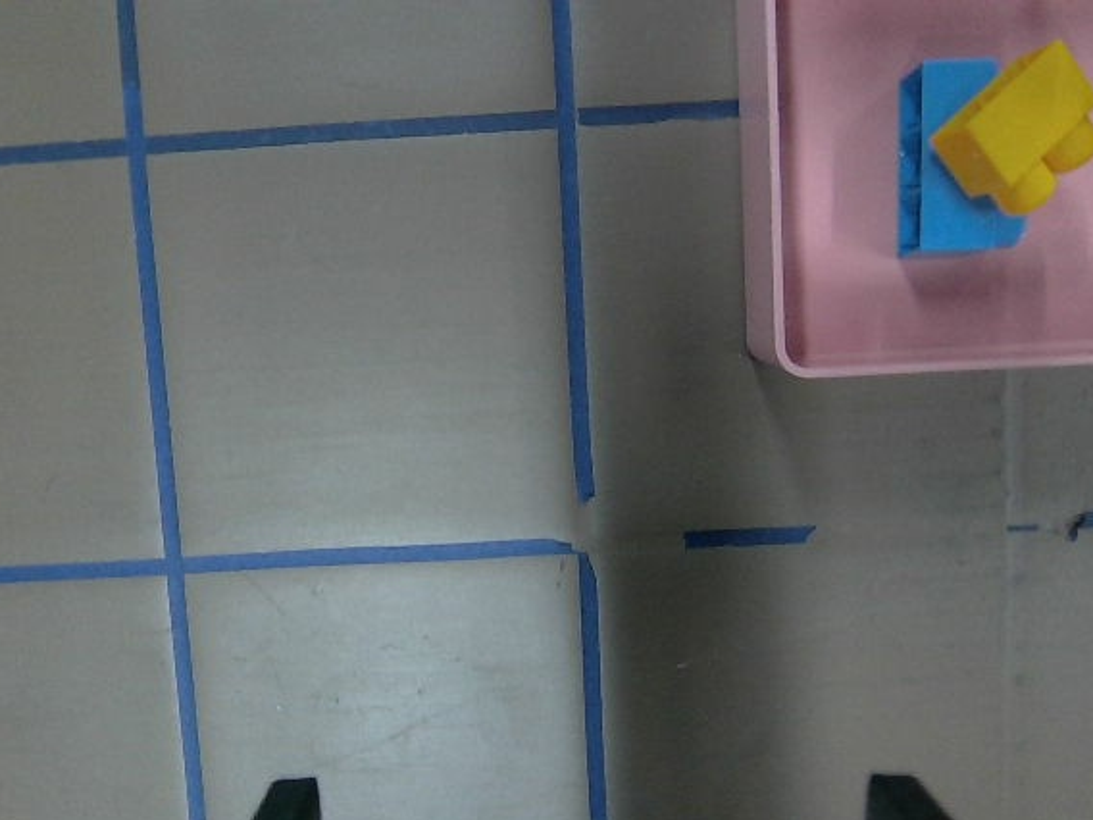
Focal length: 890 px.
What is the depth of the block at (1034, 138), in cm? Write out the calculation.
Actual span: about 5.8 cm
Edges: (988, 87), (1064, 172)
Span in the image = sqrt((1064 - 988)^2 + (172 - 87)^2) = 114 px
Distance = focal length * actual span / span in the image = 890 * 5.8 / 114 = 45.3 cm
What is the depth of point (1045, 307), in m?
0.488
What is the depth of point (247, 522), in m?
0.513
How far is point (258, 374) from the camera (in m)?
0.504
